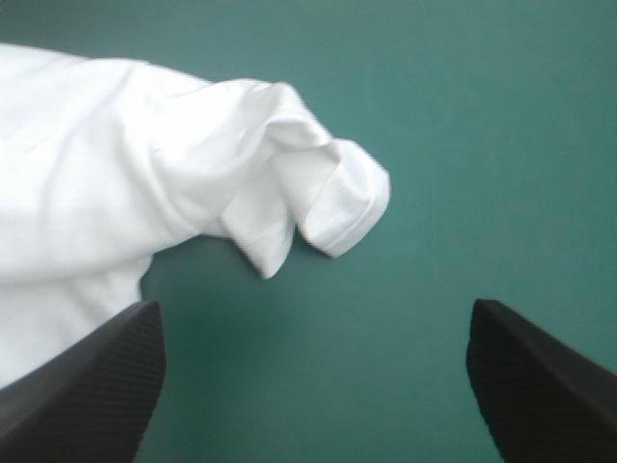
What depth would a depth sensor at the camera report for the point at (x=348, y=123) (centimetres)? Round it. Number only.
29
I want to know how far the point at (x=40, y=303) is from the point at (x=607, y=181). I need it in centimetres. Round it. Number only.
35
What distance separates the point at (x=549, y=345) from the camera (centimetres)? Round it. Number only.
9
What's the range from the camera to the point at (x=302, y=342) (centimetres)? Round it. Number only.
26
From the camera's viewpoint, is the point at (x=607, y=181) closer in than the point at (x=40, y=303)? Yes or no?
No.
